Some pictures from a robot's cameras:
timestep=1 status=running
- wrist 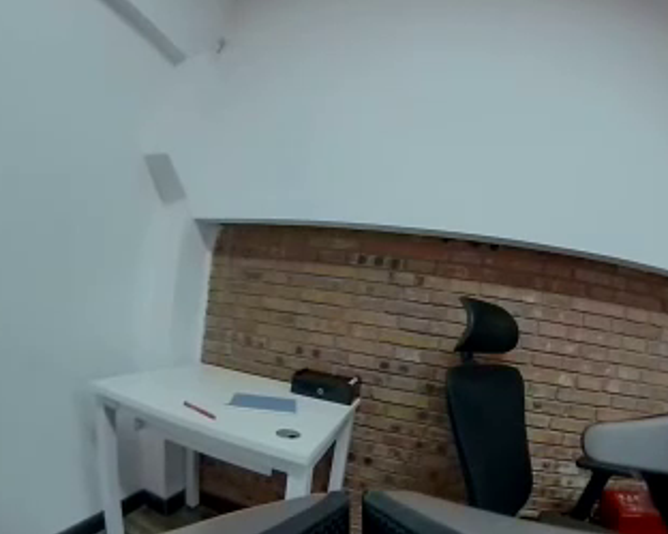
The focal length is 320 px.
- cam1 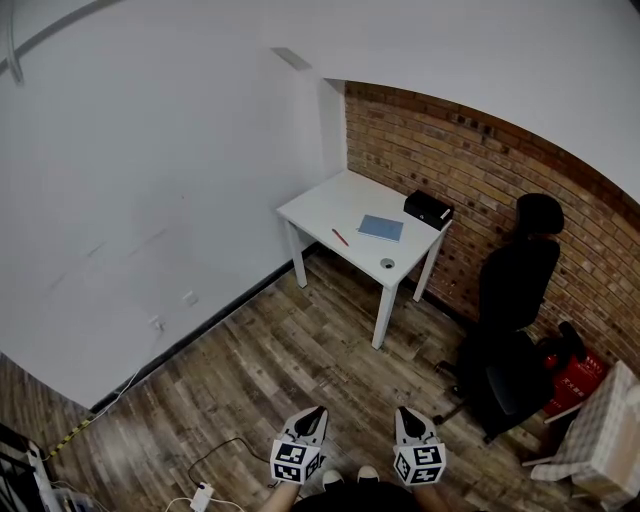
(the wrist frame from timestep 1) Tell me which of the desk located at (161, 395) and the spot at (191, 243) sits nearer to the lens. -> the desk located at (161, 395)
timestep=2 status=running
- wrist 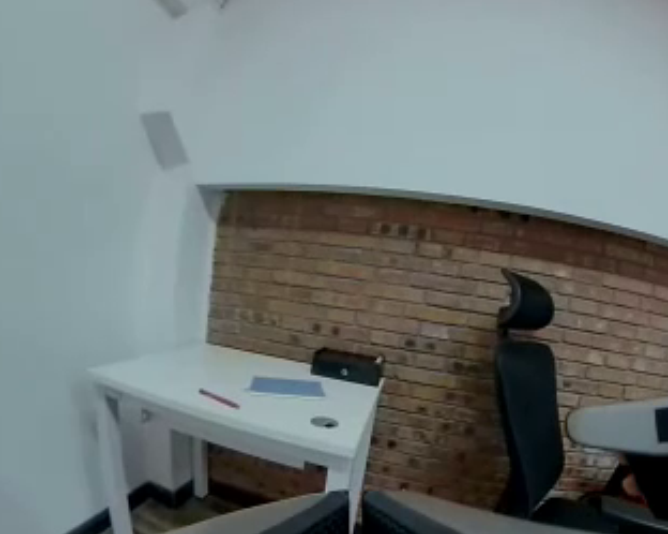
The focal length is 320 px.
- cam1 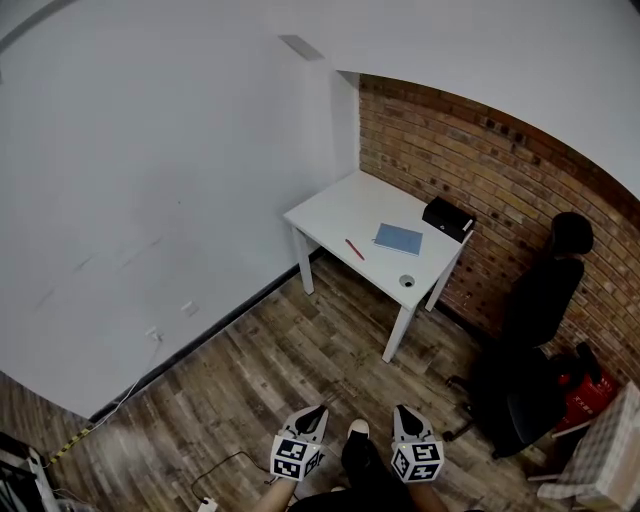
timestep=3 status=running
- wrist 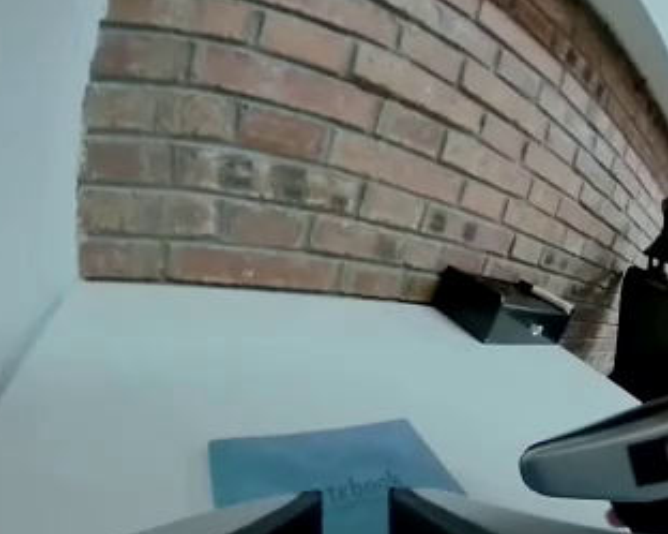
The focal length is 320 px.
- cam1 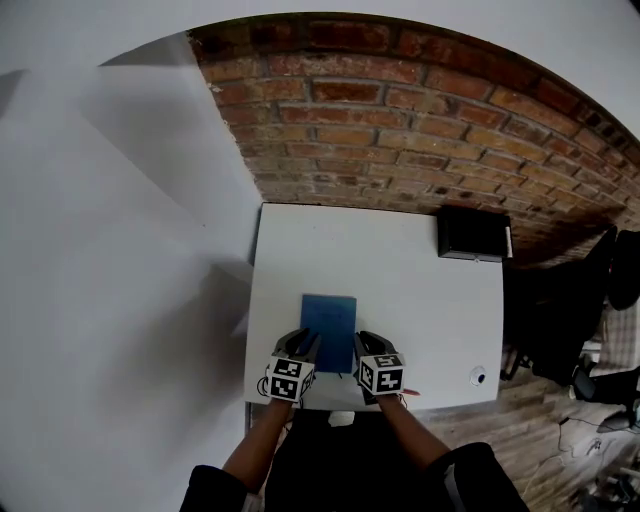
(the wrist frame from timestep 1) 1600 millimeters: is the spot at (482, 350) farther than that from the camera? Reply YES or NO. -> NO
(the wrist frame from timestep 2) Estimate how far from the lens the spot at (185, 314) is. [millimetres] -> 1262 millimeters
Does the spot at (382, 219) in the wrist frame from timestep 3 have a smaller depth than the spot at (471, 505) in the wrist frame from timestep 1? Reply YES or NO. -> YES
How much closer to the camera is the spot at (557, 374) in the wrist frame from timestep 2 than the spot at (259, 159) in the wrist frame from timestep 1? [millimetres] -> 367 millimeters
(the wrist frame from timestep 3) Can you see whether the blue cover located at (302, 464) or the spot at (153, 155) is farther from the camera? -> the spot at (153, 155)
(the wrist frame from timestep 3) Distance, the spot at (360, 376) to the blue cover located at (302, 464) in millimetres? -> 136 millimeters
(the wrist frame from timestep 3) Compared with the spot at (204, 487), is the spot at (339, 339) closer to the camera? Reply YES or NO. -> NO
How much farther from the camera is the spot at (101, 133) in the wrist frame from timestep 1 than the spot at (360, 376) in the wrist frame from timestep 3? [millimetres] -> 782 millimeters
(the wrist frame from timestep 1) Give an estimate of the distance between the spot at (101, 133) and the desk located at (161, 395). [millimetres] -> 982 millimeters
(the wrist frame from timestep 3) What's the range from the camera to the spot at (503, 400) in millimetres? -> 311 millimeters
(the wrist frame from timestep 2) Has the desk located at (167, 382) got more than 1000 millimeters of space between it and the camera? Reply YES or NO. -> NO
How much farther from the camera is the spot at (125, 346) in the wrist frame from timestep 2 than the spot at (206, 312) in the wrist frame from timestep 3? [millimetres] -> 758 millimeters
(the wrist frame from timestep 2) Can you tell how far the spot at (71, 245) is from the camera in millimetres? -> 904 millimeters
